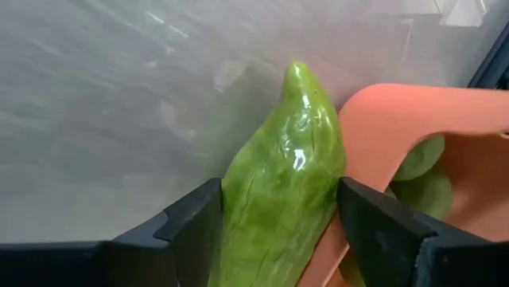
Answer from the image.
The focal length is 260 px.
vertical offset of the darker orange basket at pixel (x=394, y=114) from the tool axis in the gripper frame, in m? 0.028 metres up
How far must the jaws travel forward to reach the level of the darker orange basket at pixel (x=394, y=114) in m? 0.016 metres
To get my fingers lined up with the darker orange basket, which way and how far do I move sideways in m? 0.050 metres right
